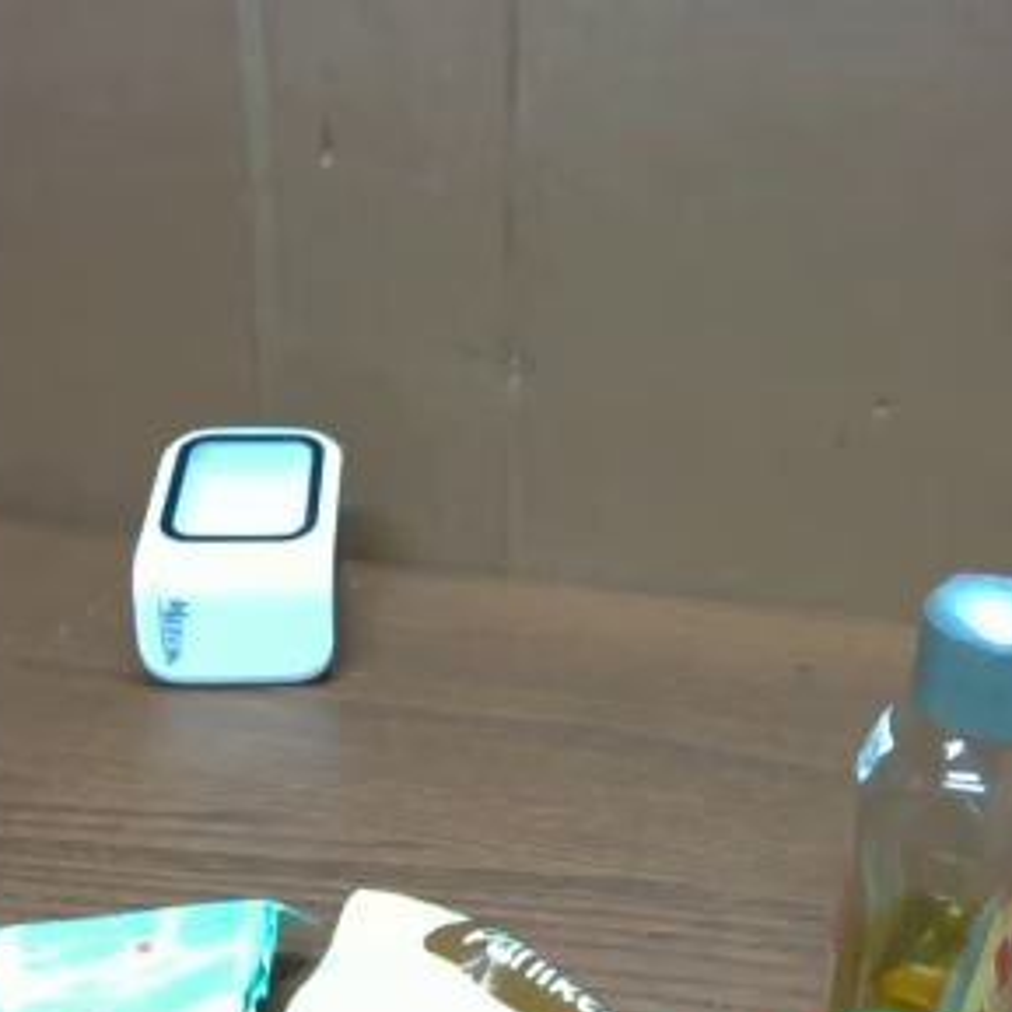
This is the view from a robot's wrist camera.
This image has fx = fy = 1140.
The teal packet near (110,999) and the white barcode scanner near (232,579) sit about 23.1 centimetres from each other.
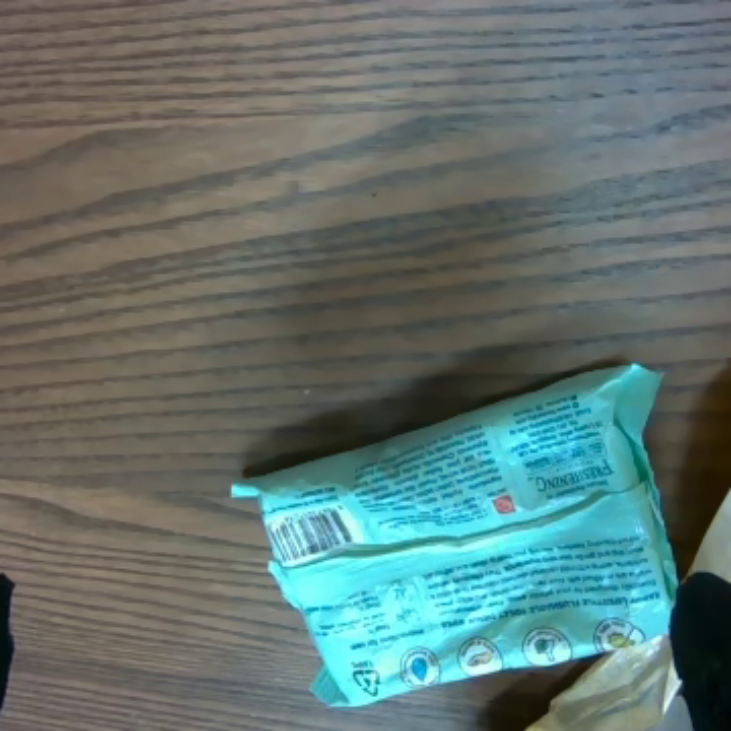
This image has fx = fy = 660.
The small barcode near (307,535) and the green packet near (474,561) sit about 4.9 centimetres from each other.
